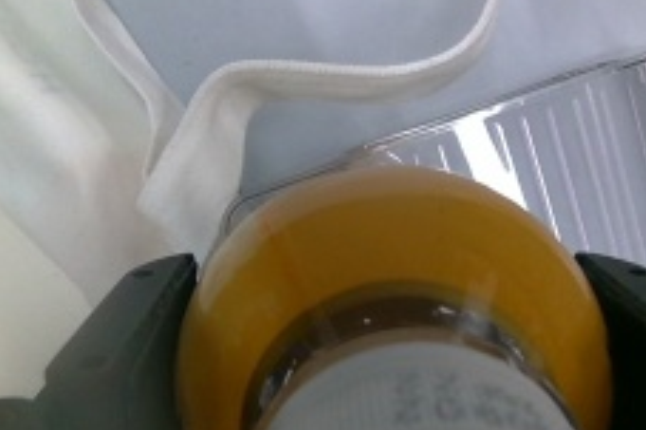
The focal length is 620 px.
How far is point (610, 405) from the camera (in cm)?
8.6
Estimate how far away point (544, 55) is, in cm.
22.9
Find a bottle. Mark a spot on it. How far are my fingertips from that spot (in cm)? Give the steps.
Where the fingertips would meet: at (375, 294), depth ≈ 11.2 cm
Bottle: at (396, 388), depth ≈ 6.1 cm
Forward = object depth − fingertip depth = 6.1 − 11.2 = -5.1 cm
Right of the fingertips ≈ -0.2 cm
Down from the fingertips ≈ 0.6 cm
Straight-line distance = √(forward² + right² + down²) = √((-5.1)² + (-0.2)² + 0.6²) = 5.1 cm
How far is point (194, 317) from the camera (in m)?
0.085
